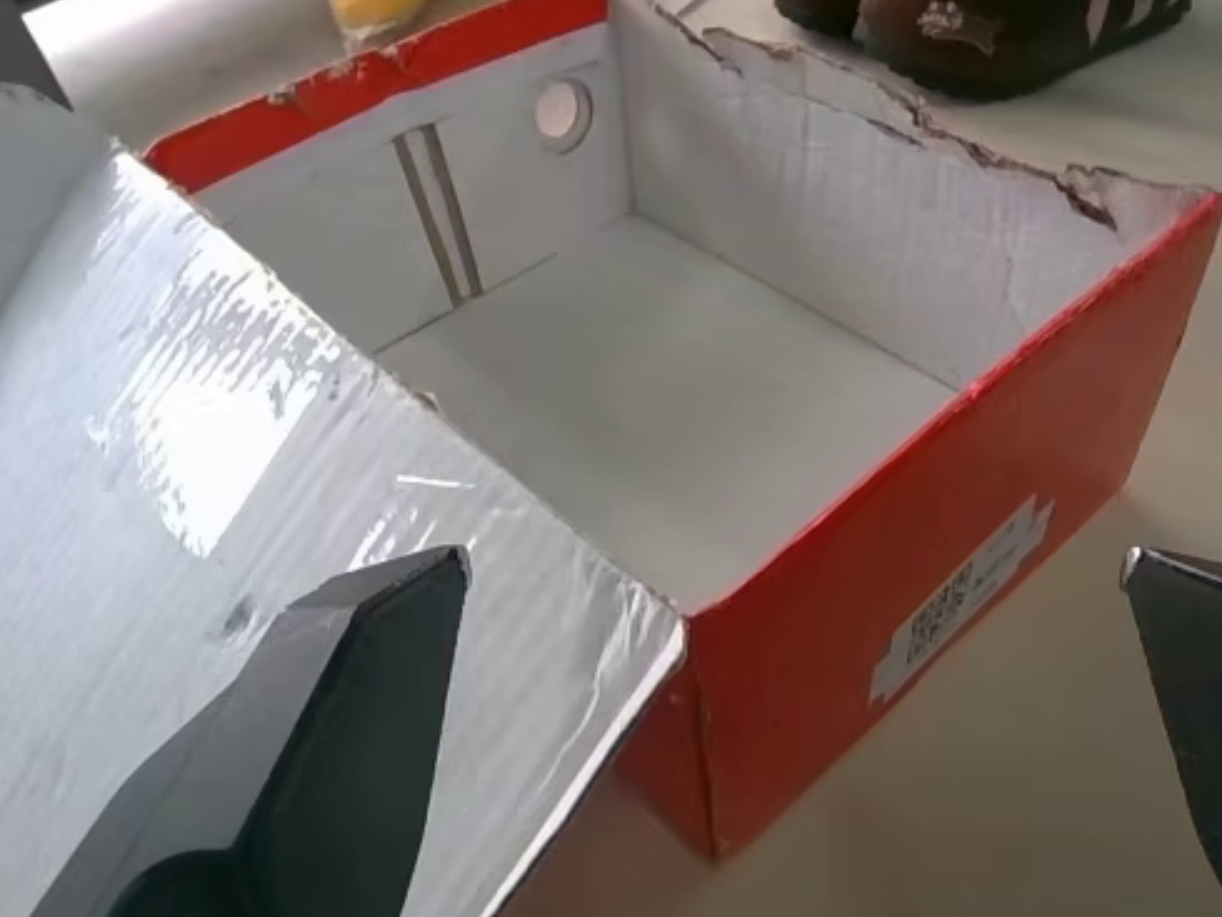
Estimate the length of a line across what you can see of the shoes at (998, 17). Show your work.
Real size ≈ 14.8 cm
Edge pixels: (788, 17), (1180, 17)
Size in the image = 1180 − 788 = 392 px
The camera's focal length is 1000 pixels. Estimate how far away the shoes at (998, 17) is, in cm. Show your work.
Distance from the camera = focal length × real size ÷ size in the image = 1000 × 14.8 ÷ 392 = 37.8 cm
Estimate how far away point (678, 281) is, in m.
0.326
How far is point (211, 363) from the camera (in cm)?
18.6
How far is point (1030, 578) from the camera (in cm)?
23.4
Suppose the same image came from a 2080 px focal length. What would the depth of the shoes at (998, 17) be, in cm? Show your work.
Distance from the camera = focal length × real size ÷ size in the image = 2080 × 14.8 ÷ 392 = 78.5 cm
